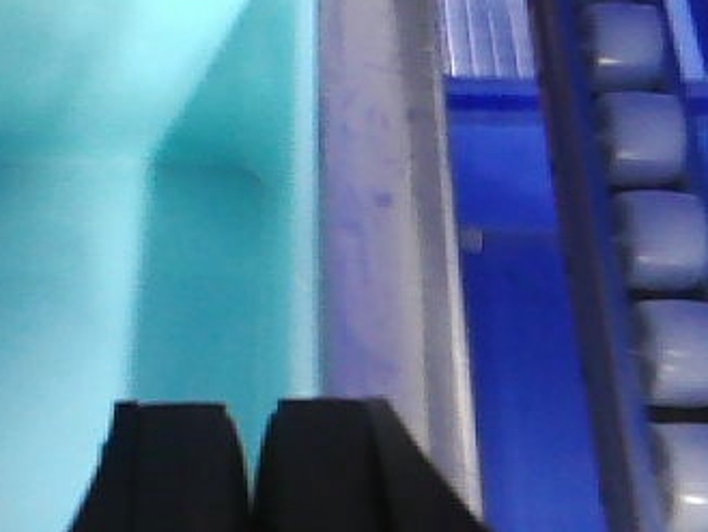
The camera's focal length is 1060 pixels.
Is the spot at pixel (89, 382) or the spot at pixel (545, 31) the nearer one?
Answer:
the spot at pixel (89, 382)
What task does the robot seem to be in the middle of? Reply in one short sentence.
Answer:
The gripper seems to be positioned over the edge of a container beside some rollers, holding nothing visible, perhaps for a picking or placing job.
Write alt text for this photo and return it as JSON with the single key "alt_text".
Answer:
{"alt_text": "Blurry close-up of black gripper fingers over the edge of a teal container, with a grey rail, a blue surface and a row of grey rollers to the right."}
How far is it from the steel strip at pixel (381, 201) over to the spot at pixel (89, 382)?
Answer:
about 3.7 inches
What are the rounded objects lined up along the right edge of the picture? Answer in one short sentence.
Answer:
They are a row of grey rollers, like those on a conveyor.
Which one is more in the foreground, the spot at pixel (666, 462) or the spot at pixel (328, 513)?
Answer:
the spot at pixel (328, 513)
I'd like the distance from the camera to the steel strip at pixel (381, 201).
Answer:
about 11.6 inches
